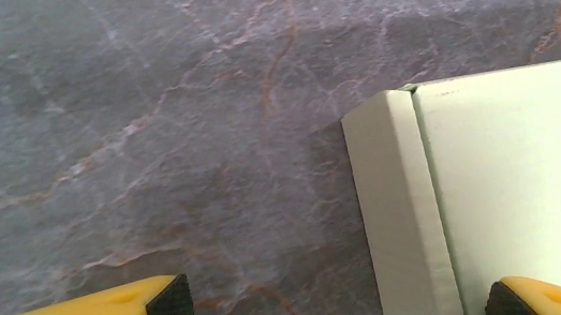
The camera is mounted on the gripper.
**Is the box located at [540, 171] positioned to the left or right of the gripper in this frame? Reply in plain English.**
Measured against the claw, the box located at [540, 171] lies right.

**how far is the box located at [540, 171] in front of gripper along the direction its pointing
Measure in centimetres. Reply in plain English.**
Ignoring sideways offset, the box located at [540, 171] is ahead of the fingertips along the tool axis by 2.2 centimetres.

